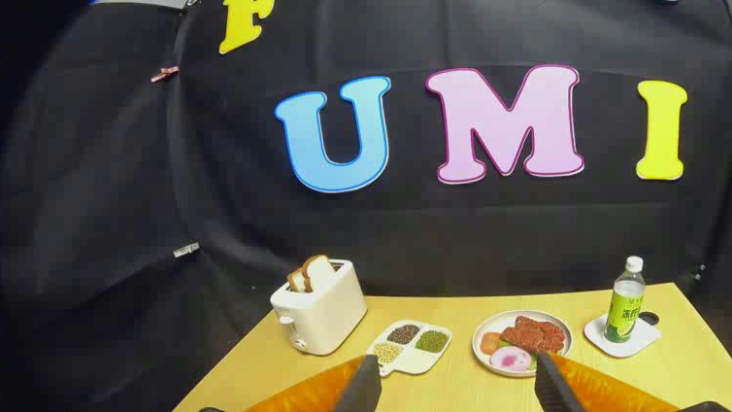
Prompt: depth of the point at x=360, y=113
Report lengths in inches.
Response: The depth is 28.7in.

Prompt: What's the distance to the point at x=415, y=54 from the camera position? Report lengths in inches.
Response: Depth: 25.2in.

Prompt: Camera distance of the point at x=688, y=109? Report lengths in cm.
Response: Roughly 43.6cm.

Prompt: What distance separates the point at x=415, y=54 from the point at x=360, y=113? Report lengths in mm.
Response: My estimate is 199mm.

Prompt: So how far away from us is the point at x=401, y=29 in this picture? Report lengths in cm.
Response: Roughly 62.9cm.

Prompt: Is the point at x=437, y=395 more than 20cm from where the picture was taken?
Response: yes

